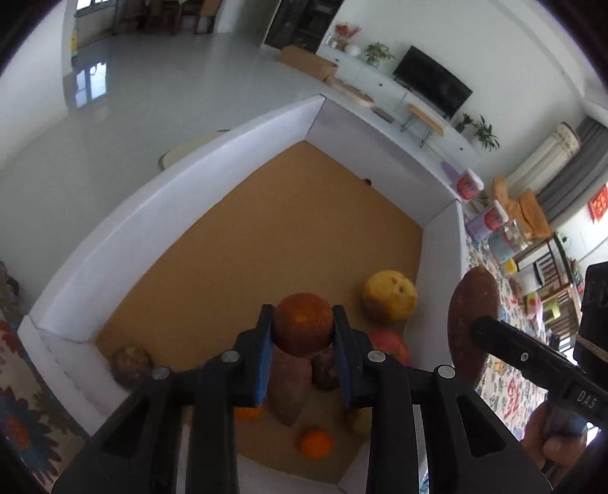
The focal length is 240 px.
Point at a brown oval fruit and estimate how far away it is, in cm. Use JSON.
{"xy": [303, 323], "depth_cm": 9.4}
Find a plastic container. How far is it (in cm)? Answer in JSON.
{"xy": [493, 217], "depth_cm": 44.7}
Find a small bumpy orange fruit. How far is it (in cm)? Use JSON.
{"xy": [315, 445], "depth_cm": 15.9}
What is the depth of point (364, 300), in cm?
26.2
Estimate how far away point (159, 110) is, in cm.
113.0
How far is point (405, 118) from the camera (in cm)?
223.9
